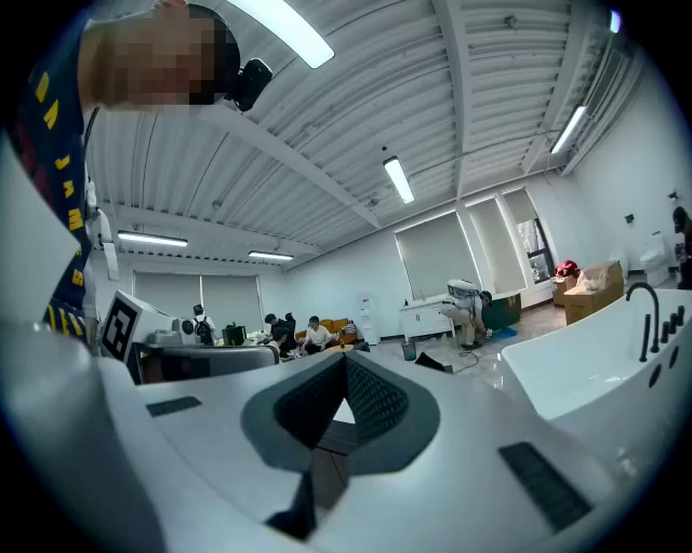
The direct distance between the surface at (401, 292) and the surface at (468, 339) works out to 1.90 m.
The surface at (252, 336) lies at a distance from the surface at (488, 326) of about 5.71 m.
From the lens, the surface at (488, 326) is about 2.25 m away.
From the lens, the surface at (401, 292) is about 3.78 m away.
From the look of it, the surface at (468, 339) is 2.05 m from the camera.
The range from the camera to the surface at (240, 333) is 3.61 m.
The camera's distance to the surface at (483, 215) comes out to 2.93 m.
